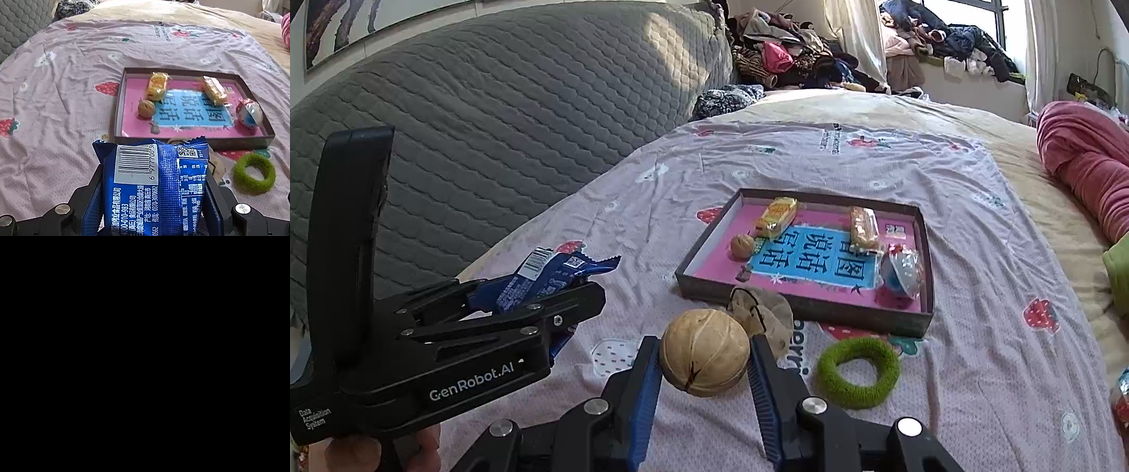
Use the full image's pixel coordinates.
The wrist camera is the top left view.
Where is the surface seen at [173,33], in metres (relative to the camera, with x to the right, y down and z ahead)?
(0.114, -0.341, 0.780)

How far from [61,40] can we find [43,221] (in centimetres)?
72.1

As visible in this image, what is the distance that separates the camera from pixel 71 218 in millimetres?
74

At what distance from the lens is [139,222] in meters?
0.084

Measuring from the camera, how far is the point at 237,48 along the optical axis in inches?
27.98

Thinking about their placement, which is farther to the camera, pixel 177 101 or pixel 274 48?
pixel 274 48

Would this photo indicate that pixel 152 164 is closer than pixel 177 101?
Yes

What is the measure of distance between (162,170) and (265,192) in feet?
0.864

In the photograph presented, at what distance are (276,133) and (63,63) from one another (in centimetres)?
58.6

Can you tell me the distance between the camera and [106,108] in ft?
1.393

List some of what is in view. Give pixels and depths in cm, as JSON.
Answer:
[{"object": "walnut", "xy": [146, 107], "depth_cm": 39.2}, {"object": "blue snack packet", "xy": [158, 197], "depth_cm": 9.2}, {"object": "shiny wrapped ball", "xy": [249, 112], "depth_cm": 36.3}]

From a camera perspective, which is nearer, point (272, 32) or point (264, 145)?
point (264, 145)

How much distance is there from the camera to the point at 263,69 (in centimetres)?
60.6

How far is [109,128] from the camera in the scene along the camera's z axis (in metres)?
0.381

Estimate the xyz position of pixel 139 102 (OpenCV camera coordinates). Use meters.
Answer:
(-0.011, -0.029, 0.401)

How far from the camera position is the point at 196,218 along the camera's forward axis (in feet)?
0.284

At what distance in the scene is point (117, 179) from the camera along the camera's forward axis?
9.6cm

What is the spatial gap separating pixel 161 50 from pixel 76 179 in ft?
1.587
